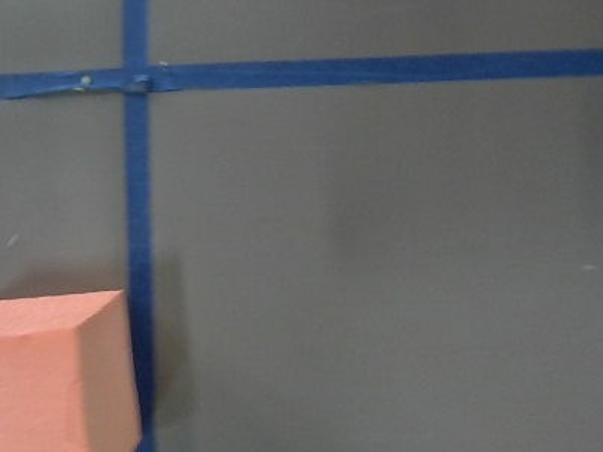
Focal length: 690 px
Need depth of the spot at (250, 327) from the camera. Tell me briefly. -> I'd say 27.3 cm.
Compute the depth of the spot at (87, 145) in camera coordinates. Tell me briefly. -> The camera is 26.5 cm from the spot at (87, 145).
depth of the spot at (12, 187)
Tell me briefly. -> It's 26.6 cm away.
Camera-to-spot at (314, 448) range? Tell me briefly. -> Close to 27.9 cm.
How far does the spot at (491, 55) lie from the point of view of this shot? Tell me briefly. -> Roughly 26.5 cm from the viewpoint.
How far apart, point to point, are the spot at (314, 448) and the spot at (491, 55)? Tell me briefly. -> Best guess: 16.7 cm.
